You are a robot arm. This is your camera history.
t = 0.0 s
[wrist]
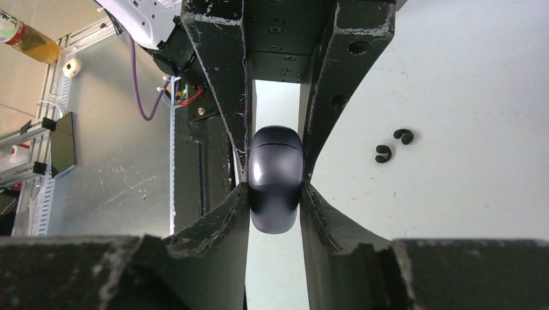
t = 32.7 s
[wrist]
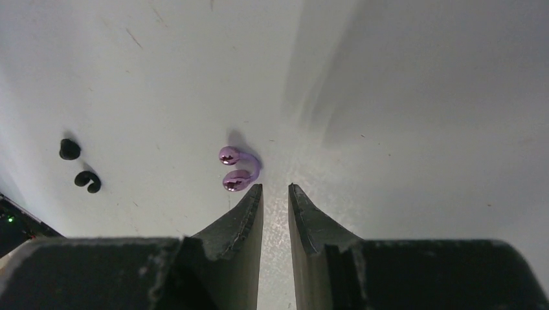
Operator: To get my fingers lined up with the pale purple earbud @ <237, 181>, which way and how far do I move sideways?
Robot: left by 25mm
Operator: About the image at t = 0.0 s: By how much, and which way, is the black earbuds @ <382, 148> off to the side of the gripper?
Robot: right by 153mm
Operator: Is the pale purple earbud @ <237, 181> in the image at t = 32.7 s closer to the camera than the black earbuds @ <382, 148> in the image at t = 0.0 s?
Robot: yes
